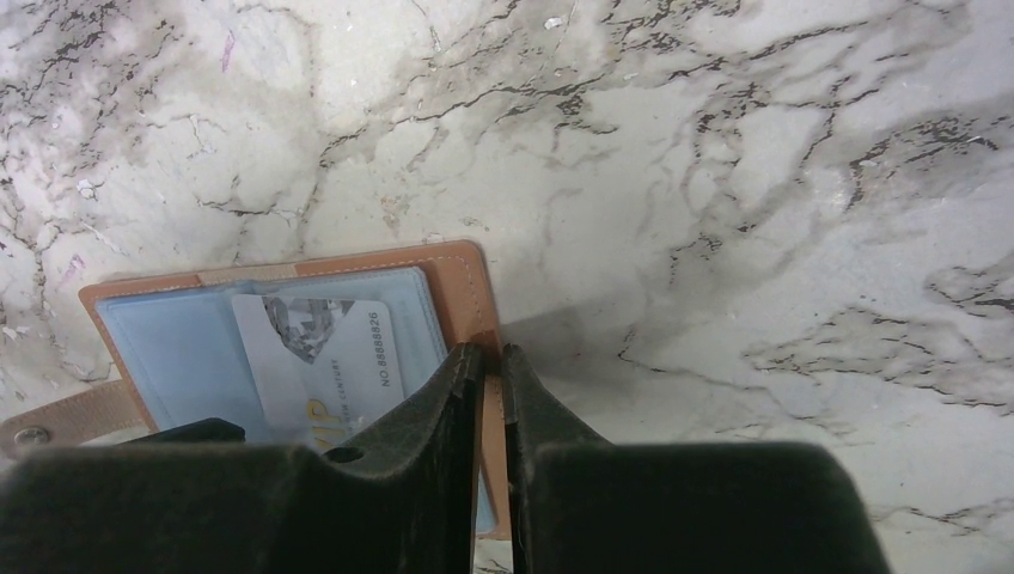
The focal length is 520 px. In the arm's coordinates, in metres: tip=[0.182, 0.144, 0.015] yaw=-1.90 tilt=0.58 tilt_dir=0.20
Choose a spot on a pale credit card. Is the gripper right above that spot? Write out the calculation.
Pale credit card: at (318, 341)
Where the gripper would land: (496, 350)
Offset right in the picture ≈ -0.056 m
Offset up in the picture ≈ -0.001 m
Picture right, in the arm's axes = (cos(yaw), sin(yaw)) = (cos(-1.90), sin(-1.90)) = (-0.323, -0.946)
Picture up, in the arm's axes = (-sin(yaw), cos(yaw)) = (0.946, -0.323)
Move = offset right × picture right + offset up × picture up = -0.056 × (-0.323, -0.946) + (-0.001) × (0.946, -0.323) = (0.017, 0.053) m
Goal = tip + move = (0.182, 0.144) + (0.017, 0.053) = (0.199, 0.197) m
Distance to move = √(0.017² + 0.053²) = 0.056 m
Lined up (within 0.02 m)? 0.056 ≥ 0.02, so no
